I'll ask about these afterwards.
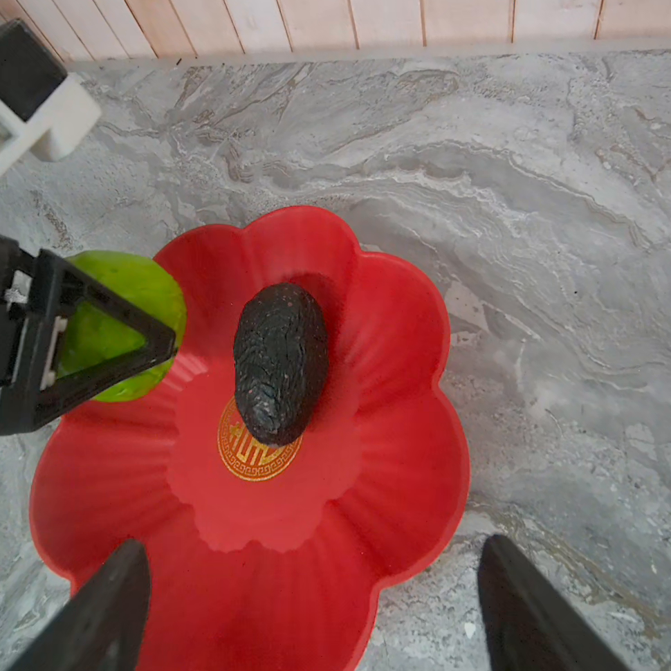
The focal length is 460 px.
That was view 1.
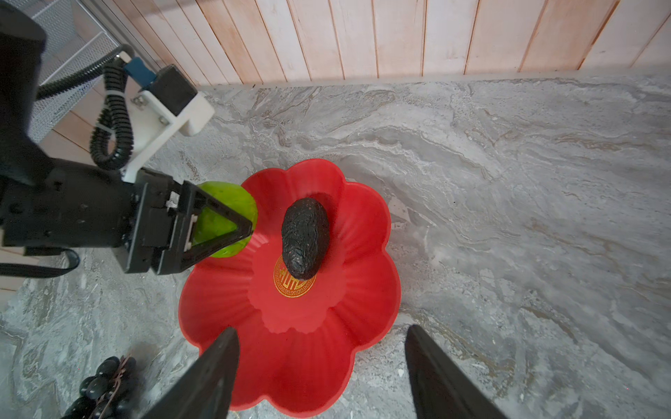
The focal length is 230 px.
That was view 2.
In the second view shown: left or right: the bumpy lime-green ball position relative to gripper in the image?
left
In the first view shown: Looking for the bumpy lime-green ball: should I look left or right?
left
